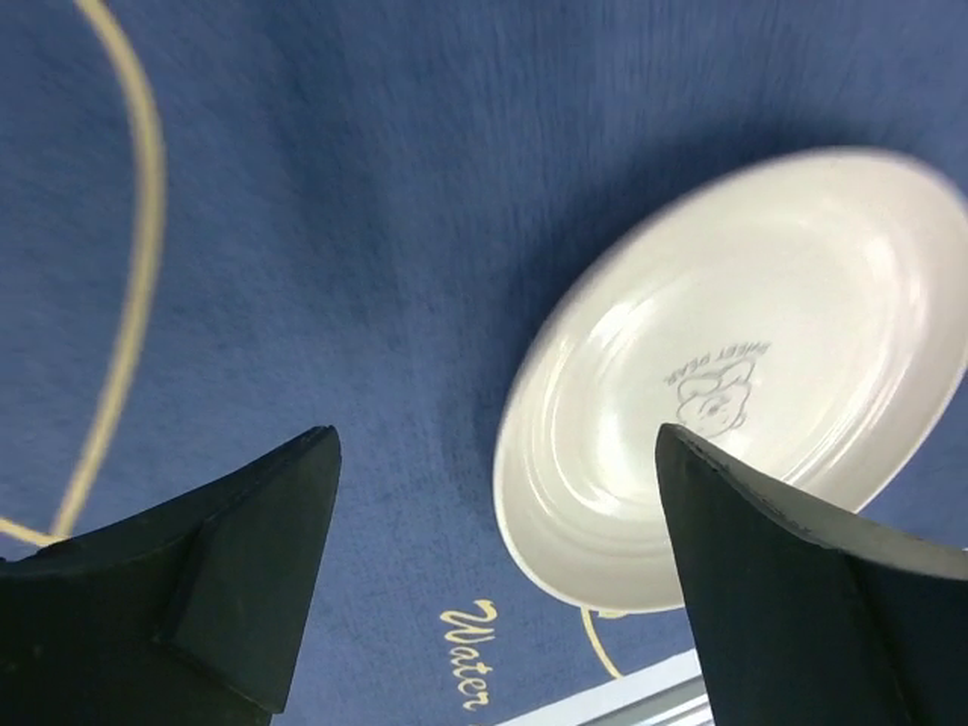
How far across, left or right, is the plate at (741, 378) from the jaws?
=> Maybe 9.7 centimeters right.
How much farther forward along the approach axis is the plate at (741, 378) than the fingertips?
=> Looks like 6.5 centimeters.
